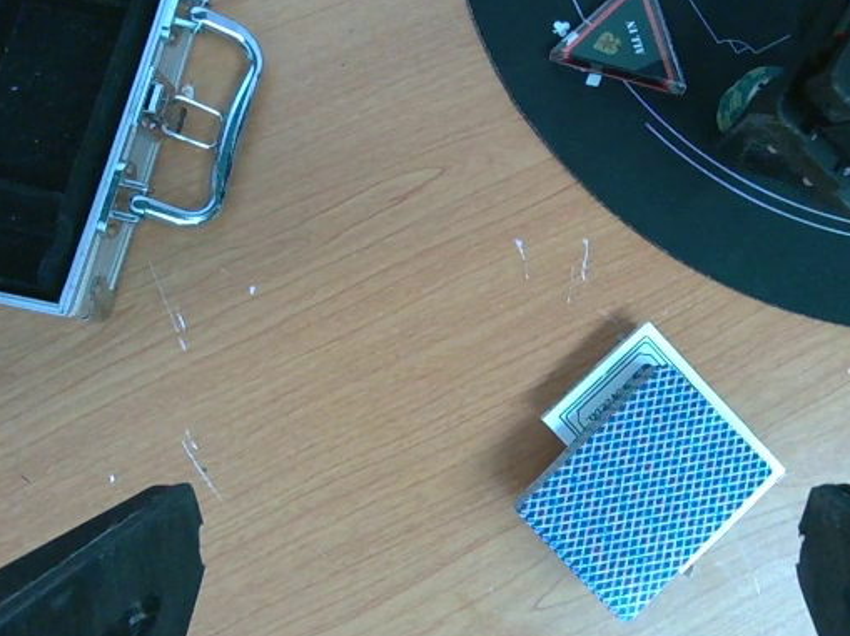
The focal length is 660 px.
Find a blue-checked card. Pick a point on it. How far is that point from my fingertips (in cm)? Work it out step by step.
Where the fingertips would meet: at (501, 525), depth ≈ 9.5 cm
Blue-checked card: at (660, 469), depth ≈ 26.7 cm
Forward = object depth - fingertip depth = 26.7 - 9.5 = 17.2 cm
Right of the fingertips ≈ 6.6 cm
Down from the fingertips ≈ 3.9 cm
Straight-line distance = √(forward² + right² + down²) = √(17.2² + 6.6² + 3.9²) = 18.8 cm
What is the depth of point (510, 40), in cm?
33.2
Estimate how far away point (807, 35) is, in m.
0.238
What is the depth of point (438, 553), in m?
0.292
